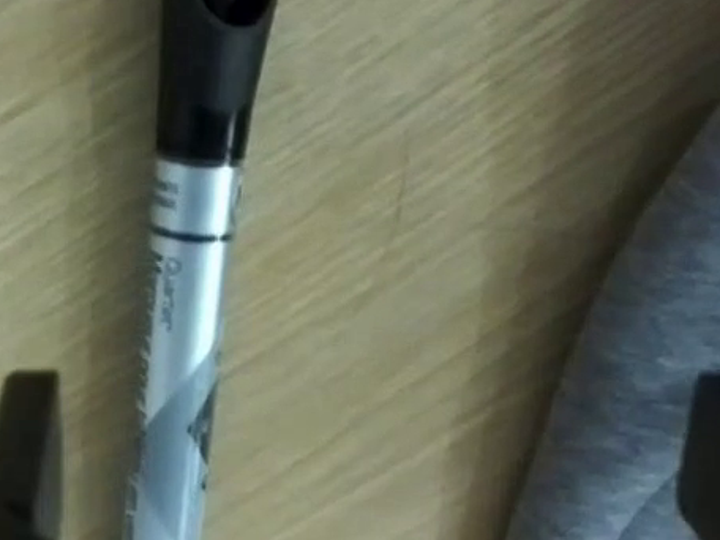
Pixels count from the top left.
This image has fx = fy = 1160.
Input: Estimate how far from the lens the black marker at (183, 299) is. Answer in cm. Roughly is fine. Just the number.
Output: 20
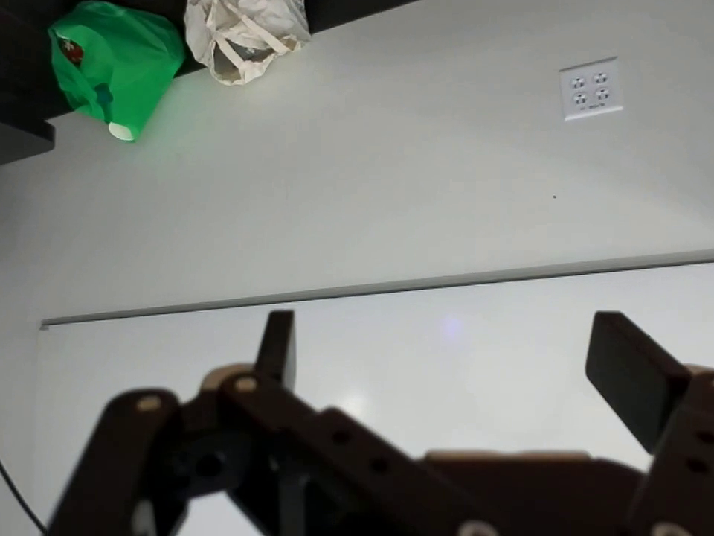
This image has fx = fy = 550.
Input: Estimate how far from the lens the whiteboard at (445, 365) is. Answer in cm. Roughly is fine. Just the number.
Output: 131
